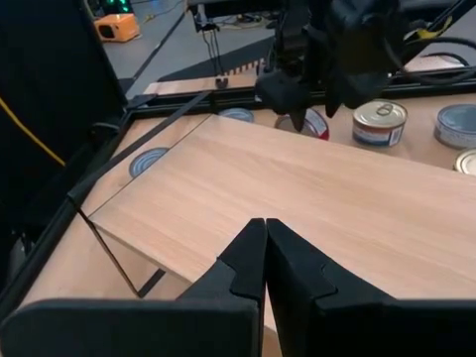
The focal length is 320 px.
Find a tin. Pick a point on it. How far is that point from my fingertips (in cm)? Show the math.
Where the fingertips would meet: at (262, 238), depth ≈ 11.0 cm
Tin: at (381, 115), depth ≈ 53.8 cm
Ahead = object depth - fingertip depth = 53.8 - 11.0 = 42.8 cm
Right of the fingertips ≈ 24.0 cm
Down from the fingertips ≈ -13.1 cm
Straight-line distance = √(ahead² + right² + down²) = √(42.8² + 24.0² + (-13.1)²) = 50.8 cm
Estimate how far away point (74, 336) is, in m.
0.036
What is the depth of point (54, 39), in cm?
150.8
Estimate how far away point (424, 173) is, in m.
0.281
